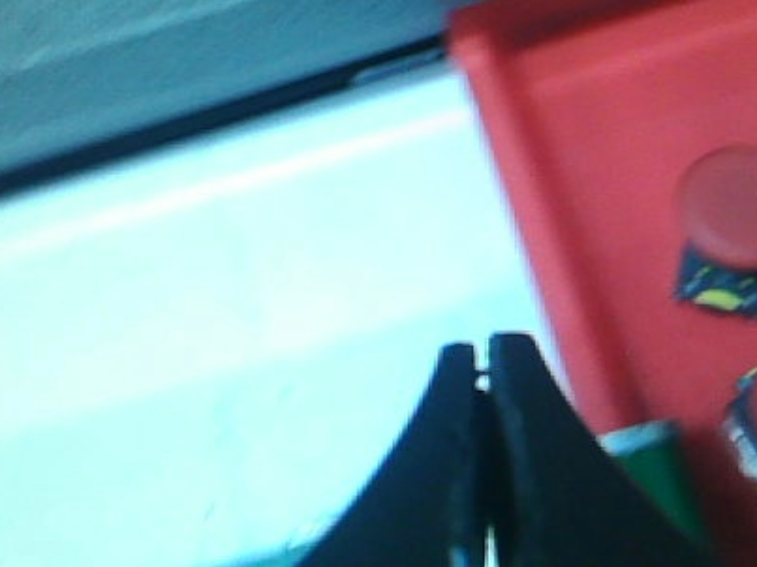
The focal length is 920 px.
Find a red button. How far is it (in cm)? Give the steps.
Location: (744, 203)
Edges: (744, 147), (744, 269)
Apparent size = 269 - 147 = 122 px
Real size ≈ 3.6 cm
Distance from the camera = focal length × real size / apparent size = 920 × 3.6 / 122 = 27.1 cm
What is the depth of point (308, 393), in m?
0.345
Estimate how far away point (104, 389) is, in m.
0.358
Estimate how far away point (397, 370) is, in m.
0.344
